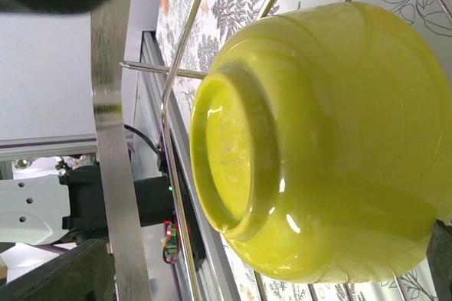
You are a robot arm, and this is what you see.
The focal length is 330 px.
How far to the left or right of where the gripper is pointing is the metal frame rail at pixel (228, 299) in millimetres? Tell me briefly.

Around 45 mm left.

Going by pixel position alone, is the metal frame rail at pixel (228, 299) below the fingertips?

Yes.

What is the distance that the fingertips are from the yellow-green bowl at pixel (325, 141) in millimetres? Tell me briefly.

Something like 38 mm.

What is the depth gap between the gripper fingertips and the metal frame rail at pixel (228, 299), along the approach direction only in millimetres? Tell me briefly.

166 mm forward.

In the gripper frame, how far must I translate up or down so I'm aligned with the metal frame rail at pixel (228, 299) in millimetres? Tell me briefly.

You need 230 mm down.

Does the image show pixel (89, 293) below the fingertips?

Yes.

